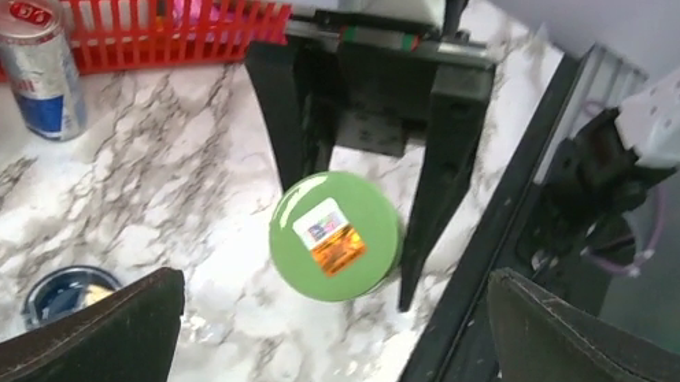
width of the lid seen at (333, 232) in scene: 48 millimeters
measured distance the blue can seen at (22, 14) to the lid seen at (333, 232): 323 millimeters
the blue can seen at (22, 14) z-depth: 375 millimeters
